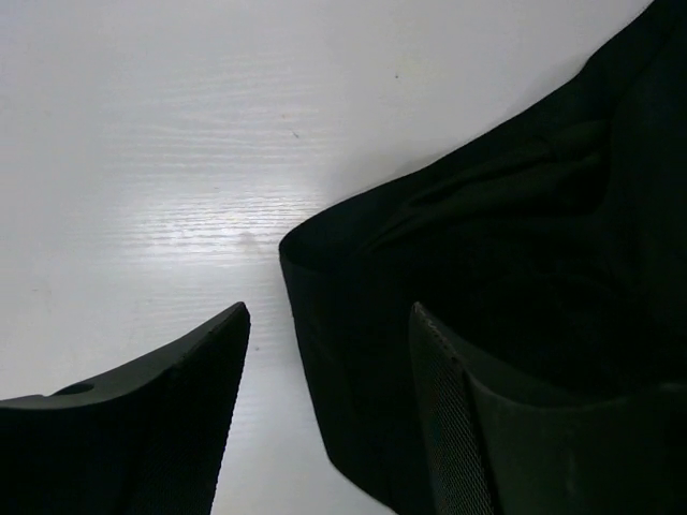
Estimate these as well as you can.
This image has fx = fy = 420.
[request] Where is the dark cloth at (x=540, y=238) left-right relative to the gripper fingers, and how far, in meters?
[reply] With respect to the gripper tips, the lateral displacement of the dark cloth at (x=540, y=238) is 0.117 meters to the right.
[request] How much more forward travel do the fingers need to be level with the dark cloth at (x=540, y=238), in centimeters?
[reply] In the pointing direction, the distance still to close between the jaws and the dark cloth at (x=540, y=238) is 8.0 centimeters.
